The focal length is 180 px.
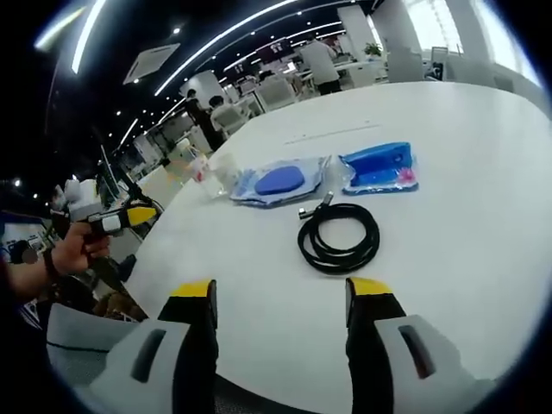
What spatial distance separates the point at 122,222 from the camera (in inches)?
8.04

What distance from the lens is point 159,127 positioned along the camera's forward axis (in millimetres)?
4385

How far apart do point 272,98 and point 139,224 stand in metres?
2.500

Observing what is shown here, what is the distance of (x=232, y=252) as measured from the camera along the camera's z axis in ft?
0.956

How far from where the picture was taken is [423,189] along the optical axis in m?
0.210

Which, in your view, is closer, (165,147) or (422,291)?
(422,291)

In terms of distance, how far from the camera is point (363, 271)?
0.179 metres

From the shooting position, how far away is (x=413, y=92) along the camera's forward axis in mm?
502

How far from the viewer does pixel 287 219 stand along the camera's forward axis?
0.965ft

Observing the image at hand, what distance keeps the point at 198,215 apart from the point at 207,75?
560.7cm

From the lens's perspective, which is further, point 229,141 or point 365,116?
point 229,141

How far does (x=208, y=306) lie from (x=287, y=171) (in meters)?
0.332

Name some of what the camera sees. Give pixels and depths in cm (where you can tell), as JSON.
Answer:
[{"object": "pouch", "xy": [278, 181], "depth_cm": 36.5}, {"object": "cable", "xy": [338, 236]}]

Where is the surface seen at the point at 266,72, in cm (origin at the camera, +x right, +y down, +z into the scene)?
(-17.7, -195.3, 222.6)

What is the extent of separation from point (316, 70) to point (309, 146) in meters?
2.425

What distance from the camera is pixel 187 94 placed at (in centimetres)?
283.0

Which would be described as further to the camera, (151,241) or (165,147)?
(165,147)

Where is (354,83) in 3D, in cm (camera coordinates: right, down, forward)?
(119.2, -187.6, 222.0)
